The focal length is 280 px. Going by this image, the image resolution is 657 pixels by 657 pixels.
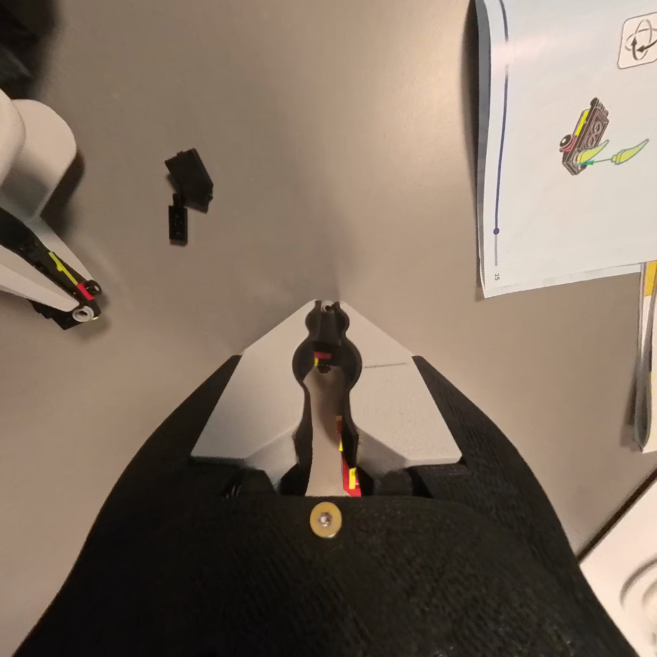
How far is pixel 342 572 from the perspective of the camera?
0.144 ft

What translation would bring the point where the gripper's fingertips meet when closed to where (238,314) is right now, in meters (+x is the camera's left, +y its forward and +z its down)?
(0.051, 0.003, 0.006)

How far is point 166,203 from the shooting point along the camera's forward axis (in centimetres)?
14.0

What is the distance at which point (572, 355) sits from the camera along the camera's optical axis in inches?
6.42

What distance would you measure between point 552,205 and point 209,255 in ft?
0.575

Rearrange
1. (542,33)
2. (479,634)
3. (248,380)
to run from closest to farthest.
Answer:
(479,634)
(248,380)
(542,33)

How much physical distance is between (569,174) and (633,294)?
81 millimetres

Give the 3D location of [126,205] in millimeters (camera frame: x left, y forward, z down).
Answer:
(103, 140, -63)

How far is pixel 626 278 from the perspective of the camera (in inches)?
5.94

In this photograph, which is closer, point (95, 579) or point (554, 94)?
point (95, 579)

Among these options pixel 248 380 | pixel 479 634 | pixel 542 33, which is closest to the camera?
pixel 479 634

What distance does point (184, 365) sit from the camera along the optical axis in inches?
6.46

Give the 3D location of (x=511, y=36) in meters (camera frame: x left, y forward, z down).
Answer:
(-0.074, 0.111, -0.118)

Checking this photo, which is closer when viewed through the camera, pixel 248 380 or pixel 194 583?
pixel 194 583

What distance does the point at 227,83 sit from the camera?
0.415 feet

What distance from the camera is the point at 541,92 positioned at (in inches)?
4.62

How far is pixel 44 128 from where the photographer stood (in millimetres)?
117

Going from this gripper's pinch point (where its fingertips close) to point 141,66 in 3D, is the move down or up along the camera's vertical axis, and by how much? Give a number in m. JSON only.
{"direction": "up", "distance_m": 0.105}

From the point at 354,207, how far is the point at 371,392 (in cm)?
10.0

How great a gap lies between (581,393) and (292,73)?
0.776 feet

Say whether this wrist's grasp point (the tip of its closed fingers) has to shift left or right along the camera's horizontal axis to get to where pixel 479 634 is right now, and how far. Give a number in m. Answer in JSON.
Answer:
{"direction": "right", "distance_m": 0.021}

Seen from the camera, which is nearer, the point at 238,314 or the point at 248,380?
the point at 248,380

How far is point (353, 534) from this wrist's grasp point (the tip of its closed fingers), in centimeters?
11.6

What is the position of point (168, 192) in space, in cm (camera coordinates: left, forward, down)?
(8.0, 13.9, -6.8)

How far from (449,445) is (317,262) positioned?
0.109 m

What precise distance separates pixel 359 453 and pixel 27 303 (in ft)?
0.653

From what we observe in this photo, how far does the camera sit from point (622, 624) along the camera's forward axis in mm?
220
